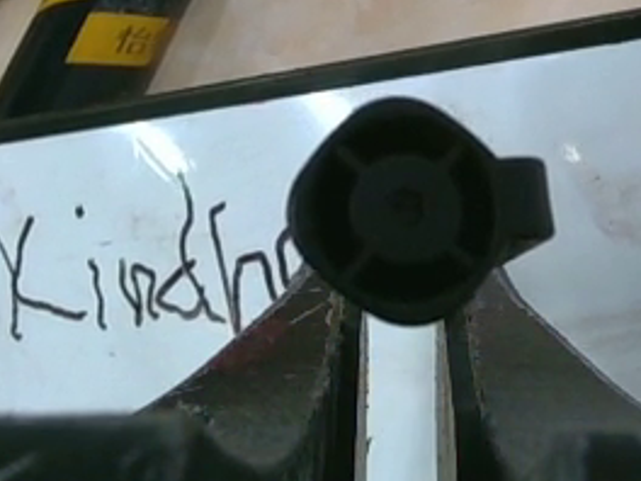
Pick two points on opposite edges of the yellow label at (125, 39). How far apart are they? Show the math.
Actual size ≈ 4.5 cm
Opposite edges: (77, 38), (167, 41)
Size in pixels = sqrt((167 - 77)^2 + (41 - 38)^2) = 90 px
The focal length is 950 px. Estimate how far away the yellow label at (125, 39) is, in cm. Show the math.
Distance from the camera = focal length * actual size / size in pixels = 950 * 4.5 / 90 = 47.5 cm
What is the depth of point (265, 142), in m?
0.227
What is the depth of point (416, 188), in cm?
8.1
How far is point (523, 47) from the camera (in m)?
0.192
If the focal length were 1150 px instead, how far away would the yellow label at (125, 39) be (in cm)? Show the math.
Distance from the camera = focal length * actual size / size in pixels = 1150 * 4.5 / 90 = 57.5 cm
